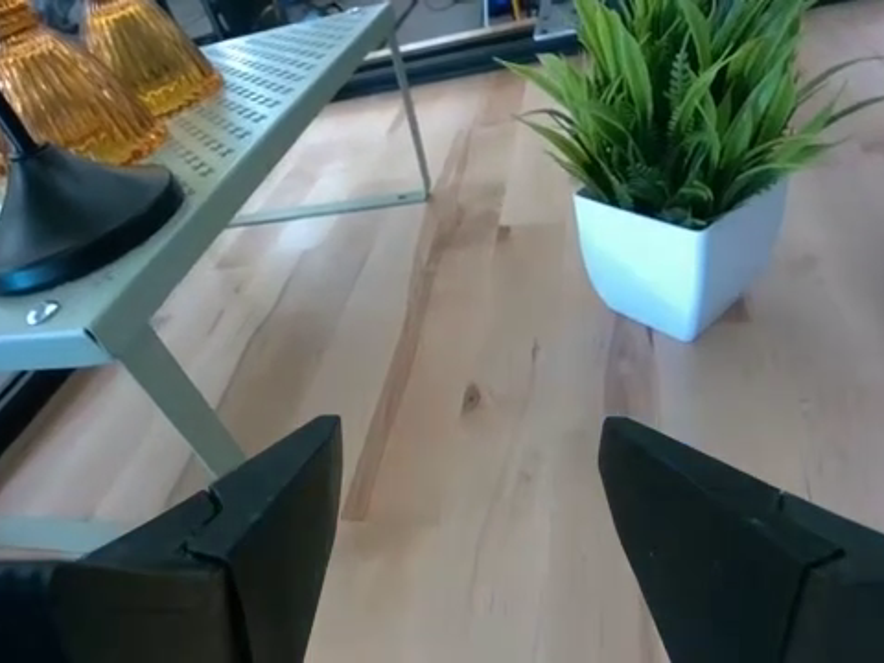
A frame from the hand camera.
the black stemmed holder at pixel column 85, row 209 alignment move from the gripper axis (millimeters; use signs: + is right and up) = (-109, 31)
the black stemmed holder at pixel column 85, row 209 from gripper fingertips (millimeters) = 140
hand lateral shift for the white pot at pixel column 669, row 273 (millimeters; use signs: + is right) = 96
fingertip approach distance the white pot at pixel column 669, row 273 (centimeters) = 15.2
